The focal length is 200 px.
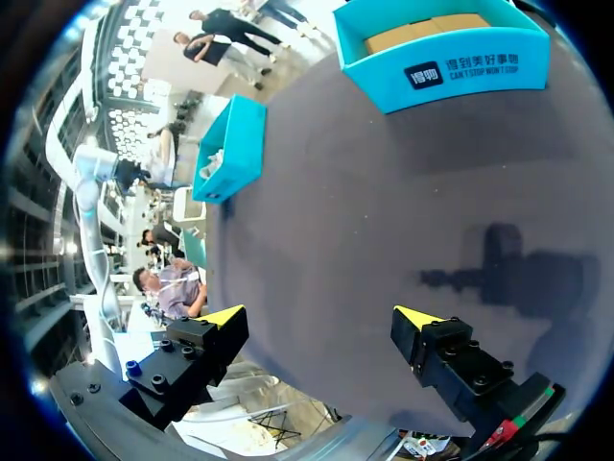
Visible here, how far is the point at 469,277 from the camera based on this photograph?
23.2cm

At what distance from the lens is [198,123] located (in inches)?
181.86

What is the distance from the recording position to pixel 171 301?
1386 millimetres

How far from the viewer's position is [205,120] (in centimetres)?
415.3

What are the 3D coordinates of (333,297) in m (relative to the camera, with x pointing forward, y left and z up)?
(0.395, -0.027, -0.124)

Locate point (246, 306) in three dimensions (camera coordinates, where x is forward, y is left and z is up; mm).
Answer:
(633, 256, -244)

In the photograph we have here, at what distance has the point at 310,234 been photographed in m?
0.444

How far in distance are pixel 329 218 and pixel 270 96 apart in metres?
2.626

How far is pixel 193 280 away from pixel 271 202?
61.08 inches

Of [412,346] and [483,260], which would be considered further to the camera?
[483,260]

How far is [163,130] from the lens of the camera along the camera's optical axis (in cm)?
39.1

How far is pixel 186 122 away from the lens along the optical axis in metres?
4.936

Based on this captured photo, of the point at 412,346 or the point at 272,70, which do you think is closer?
the point at 412,346

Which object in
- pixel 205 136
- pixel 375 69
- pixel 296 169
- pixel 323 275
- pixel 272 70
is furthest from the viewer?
pixel 272 70

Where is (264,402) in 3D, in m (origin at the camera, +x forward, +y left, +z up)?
(1.983, 0.766, -2.280)

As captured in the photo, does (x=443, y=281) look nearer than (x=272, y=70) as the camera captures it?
Yes

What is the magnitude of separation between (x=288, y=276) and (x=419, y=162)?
1.260 feet

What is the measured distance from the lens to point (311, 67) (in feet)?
1.588

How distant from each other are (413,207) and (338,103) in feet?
1.024

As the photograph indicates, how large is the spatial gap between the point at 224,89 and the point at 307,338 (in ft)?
19.173

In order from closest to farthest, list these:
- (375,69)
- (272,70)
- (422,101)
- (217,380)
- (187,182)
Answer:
(217,380), (375,69), (422,101), (272,70), (187,182)

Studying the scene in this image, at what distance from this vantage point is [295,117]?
0.508m

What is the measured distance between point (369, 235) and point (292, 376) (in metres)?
0.455
